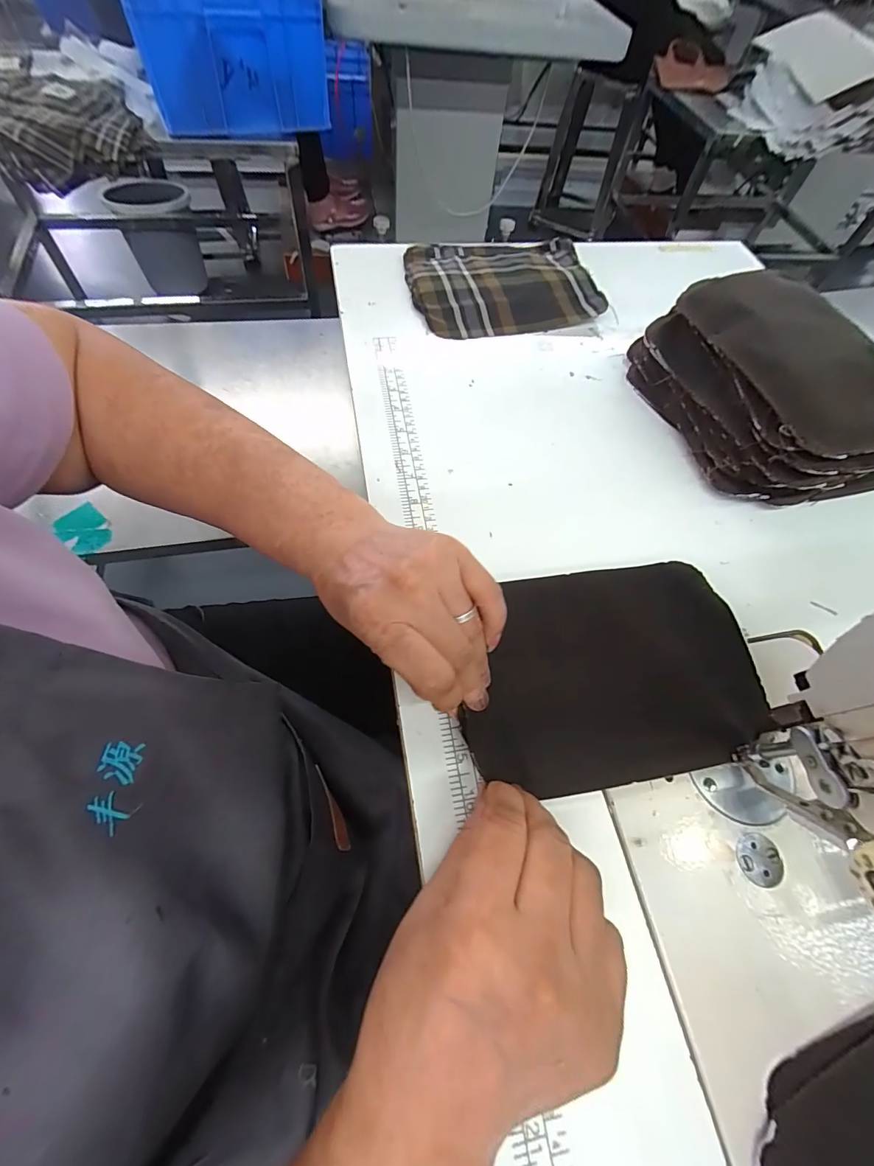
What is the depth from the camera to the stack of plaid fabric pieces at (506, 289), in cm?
46.4
